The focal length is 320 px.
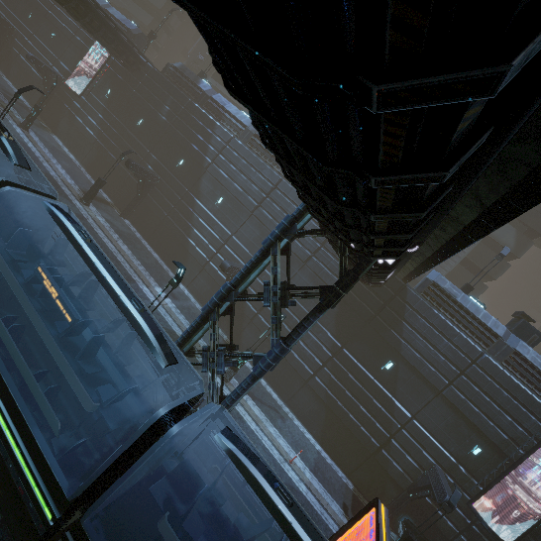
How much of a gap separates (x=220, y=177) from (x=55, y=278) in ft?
64.9

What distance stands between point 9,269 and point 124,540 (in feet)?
23.9

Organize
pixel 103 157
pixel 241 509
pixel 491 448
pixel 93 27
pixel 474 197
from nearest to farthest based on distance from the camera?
pixel 474 197 < pixel 241 509 < pixel 491 448 < pixel 93 27 < pixel 103 157

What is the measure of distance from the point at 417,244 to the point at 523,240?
29.6 meters

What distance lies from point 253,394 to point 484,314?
51.6ft

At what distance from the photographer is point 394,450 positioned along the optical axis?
20.5 meters

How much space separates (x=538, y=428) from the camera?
18468 mm

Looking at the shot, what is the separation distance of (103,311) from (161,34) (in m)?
55.1

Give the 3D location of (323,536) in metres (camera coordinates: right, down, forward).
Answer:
(2.46, 12.41, 15.09)

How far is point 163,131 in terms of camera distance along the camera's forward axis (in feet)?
94.9

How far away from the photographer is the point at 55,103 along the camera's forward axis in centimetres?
3332

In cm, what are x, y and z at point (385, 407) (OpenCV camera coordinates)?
(751, 892, 2093)

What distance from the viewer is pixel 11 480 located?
7.22 metres

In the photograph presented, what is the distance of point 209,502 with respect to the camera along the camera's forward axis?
7.66 meters

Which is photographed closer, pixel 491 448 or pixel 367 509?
pixel 367 509

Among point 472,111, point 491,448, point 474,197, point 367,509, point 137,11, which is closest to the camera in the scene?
point 472,111

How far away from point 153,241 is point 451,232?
2499cm

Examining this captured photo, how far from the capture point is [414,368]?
67.9ft

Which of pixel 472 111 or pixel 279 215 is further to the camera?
pixel 279 215

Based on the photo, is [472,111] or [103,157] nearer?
[472,111]

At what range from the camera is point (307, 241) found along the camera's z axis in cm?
2360

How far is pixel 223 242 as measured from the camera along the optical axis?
2583 cm

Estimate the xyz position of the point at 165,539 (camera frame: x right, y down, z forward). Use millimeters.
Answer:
(-2014, 5158, 6174)
